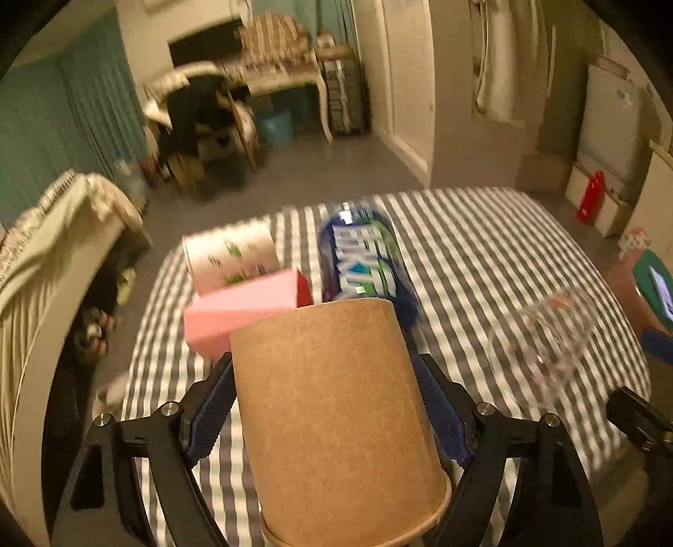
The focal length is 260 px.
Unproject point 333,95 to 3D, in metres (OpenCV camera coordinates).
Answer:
(0.049, -1.554, 1.671)

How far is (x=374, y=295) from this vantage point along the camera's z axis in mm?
149

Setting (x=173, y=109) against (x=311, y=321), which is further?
(x=173, y=109)

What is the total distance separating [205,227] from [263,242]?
4.384 ft

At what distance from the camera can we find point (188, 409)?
6.7 cm

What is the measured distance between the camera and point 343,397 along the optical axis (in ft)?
0.23

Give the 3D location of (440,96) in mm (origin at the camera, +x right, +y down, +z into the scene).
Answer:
(492, -835, 819)

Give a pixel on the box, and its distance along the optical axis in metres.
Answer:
(248, 312), 0.165 metres

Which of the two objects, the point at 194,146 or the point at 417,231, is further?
the point at 194,146

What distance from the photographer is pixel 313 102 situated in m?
1.94

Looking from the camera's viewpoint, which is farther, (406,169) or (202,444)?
(406,169)

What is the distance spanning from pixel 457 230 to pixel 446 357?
0.17m

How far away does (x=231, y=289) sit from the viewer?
0.18 m

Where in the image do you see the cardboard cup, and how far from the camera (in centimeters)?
(337,421), 6.6 centimeters

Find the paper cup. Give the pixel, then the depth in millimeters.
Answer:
[231, 261], 216 millimeters

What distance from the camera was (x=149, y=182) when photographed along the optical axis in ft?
6.57

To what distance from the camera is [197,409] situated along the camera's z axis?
67 mm

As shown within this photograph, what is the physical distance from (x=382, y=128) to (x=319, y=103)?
56.6cm

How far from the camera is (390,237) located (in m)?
0.19

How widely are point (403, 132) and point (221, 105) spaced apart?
1.18 metres
